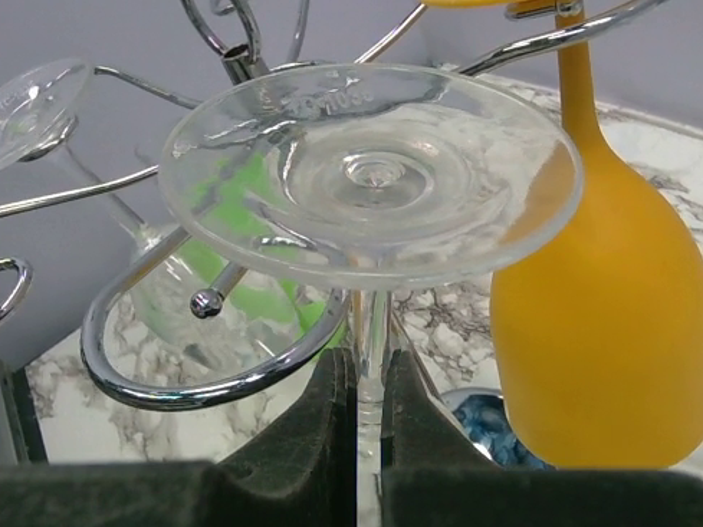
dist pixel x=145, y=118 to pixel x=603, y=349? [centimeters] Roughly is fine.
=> 67 cm
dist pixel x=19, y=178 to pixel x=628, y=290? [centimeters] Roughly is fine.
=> 69 cm
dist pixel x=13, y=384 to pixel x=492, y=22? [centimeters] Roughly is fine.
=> 75 cm
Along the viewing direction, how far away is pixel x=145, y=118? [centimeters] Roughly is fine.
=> 71 cm
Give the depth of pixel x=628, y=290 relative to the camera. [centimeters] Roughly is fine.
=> 15 cm
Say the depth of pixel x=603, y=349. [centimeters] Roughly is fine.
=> 16 cm
